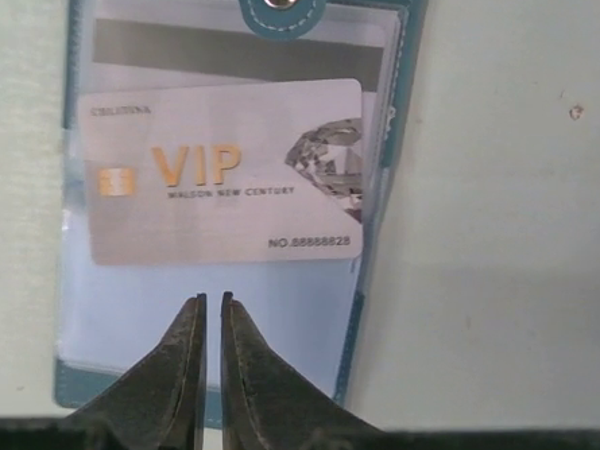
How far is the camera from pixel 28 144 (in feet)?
0.607

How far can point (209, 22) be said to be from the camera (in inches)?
6.77

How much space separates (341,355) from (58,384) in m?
0.101

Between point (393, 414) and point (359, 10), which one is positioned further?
point (393, 414)

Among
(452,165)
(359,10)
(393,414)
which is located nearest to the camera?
(359,10)

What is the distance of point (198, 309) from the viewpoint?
13.0cm

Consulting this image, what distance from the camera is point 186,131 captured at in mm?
174

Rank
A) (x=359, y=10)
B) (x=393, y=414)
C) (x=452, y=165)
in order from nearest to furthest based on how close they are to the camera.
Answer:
(x=359, y=10), (x=452, y=165), (x=393, y=414)

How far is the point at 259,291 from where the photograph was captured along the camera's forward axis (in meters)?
0.188

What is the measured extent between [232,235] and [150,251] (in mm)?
27

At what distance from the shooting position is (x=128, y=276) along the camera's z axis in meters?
0.186

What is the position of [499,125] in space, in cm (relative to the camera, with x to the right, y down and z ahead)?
(6.1, -3.0, 19.0)

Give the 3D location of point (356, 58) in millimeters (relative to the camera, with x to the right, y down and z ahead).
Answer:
(16, -48, 174)

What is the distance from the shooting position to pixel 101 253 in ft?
0.595

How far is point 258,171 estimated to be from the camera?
178mm

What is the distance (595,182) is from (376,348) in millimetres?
87

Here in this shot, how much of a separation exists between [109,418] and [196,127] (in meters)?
0.116

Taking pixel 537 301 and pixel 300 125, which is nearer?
pixel 300 125

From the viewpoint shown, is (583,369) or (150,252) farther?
(583,369)

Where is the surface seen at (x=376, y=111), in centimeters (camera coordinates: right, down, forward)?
(2.2, -3.4, 17.8)

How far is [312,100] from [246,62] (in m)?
0.022

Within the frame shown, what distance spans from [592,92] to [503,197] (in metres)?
0.039

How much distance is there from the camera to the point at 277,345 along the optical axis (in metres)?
0.192
